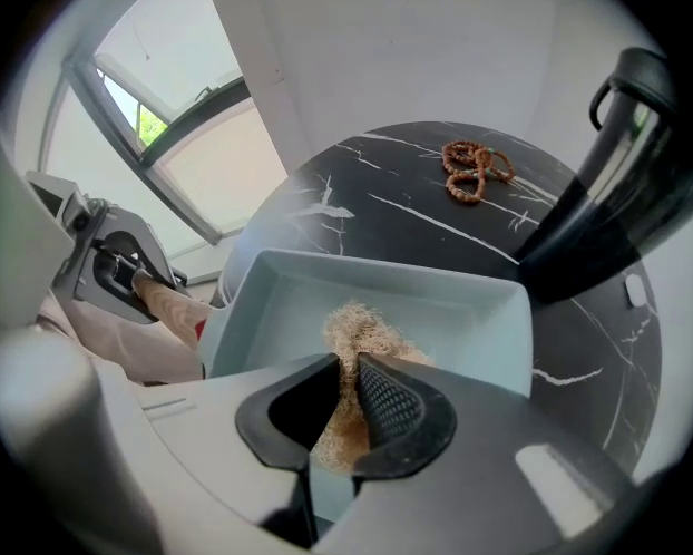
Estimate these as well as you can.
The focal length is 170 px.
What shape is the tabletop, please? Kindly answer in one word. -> Round
How far does the pale blue square pan seen at (x=436, y=308) lie from the point of view of this shot (m)? -> 0.118 m.
Of pixel (x=396, y=129) and pixel (x=235, y=320), is the latter farther from the camera? -> No.
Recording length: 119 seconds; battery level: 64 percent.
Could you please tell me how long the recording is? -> 119 seconds
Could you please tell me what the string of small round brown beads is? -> A beaded necklace or bracelet
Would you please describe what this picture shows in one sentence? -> A gripper with black jaws holds a tan fibrous item over a pale blue tray on a dark marbled table, with a string of brown beads and a dark cylindrical container nearby.
